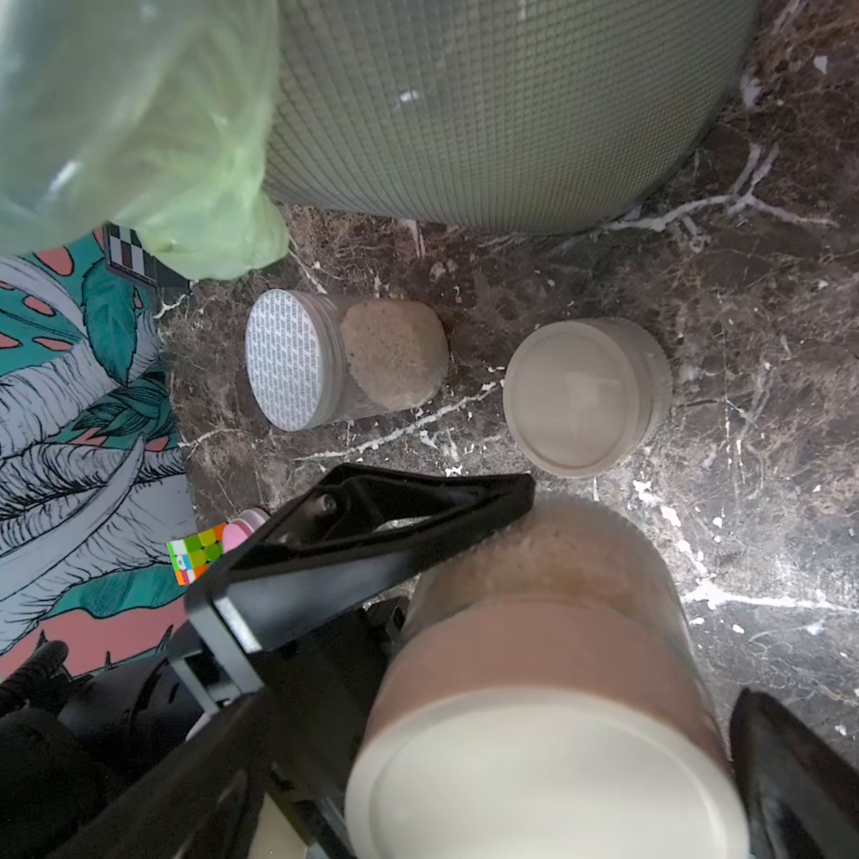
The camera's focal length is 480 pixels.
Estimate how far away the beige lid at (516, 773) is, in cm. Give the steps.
Actual size ≈ 6.8 cm
Edges: (352, 773), (728, 773)
Apparent size = 728 - 352 = 376 px
Distance from the camera = focal length * actual size / apparent size = 480 * 6.8 / 376 = 8.7 cm
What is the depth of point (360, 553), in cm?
12.0
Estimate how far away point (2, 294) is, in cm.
55.7
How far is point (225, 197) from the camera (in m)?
0.12
